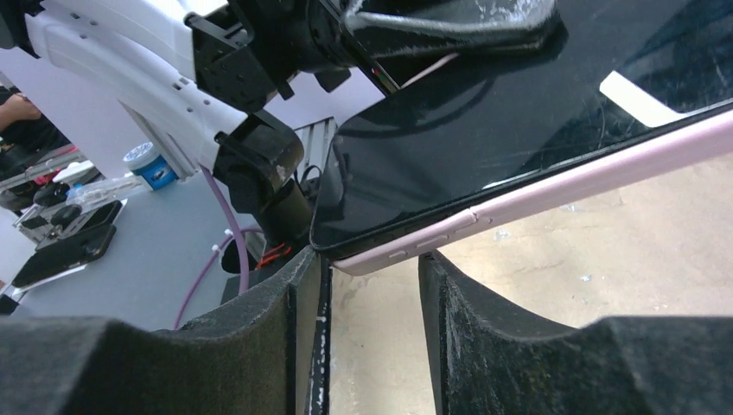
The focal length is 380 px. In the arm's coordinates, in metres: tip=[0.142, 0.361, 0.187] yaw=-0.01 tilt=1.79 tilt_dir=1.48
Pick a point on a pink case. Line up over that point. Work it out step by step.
Pink case: at (701, 142)
Where the gripper would land: (369, 251)
Gap right in the image ≈ 0.090 m
Gap up in the image ≈ -0.036 m (as if seen from straight overhead; perspective puts the point's pixel above the landing spot)
Image right, in the arm's axes = (cos(yaw), sin(yaw)) = (cos(-0.01), sin(-0.01)) = (1.000, -0.010)
Image up, in the arm's axes = (-sin(yaw), cos(yaw)) = (0.010, 1.000)
Move = gap right × image right + gap up × image up = 0.090 × (1.000, -0.010) + (-0.036) × (0.010, 1.000) = (0.090, -0.037) m
Goal = tip + move = (0.142, 0.361) + (0.090, -0.037) = (0.232, 0.324) m
Length of the move = √(0.090² + (-0.037)²) = 0.097 m
Already lined up (within 0.02 m)? 0.097 ≥ 0.02, so no
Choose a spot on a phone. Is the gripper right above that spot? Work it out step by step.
Phone: at (515, 134)
Where the gripper would land: (369, 251)
Gap right in the image ≈ 0.058 m
Gap up in the image ≈ -0.011 m (as if seen from straight overhead; perspective puts the point's pixel above the landing spot)
Image right, in the arm's axes = (cos(yaw), sin(yaw)) = (cos(-0.01), sin(-0.01)) = (1.000, -0.010)
Image up, in the arm's axes = (-sin(yaw), cos(yaw)) = (0.010, 1.000)
Move = gap right × image right + gap up × image up = 0.058 × (1.000, -0.010) + (-0.011) × (0.010, 1.000) = (0.058, -0.012) m
Goal = tip + move = (0.142, 0.361) + (0.058, -0.012) = (0.200, 0.349) m
Length of the move = √(0.058² + (-0.012)²) = 0.059 m
Lined up (within 0.02 m)? 0.059 ≥ 0.02, so no
